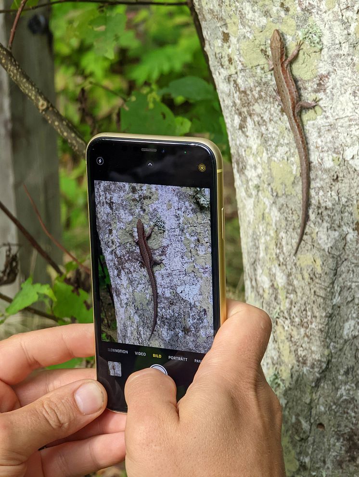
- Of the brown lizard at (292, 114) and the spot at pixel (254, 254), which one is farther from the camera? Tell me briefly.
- The spot at pixel (254, 254) is farther.
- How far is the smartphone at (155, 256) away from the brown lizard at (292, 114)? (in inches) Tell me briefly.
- About 4.5 inches, straight-line.
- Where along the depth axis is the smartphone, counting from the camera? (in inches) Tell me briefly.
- Close to 17.3 inches.
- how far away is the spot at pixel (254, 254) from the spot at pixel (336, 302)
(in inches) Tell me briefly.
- roughly 2.9 inches
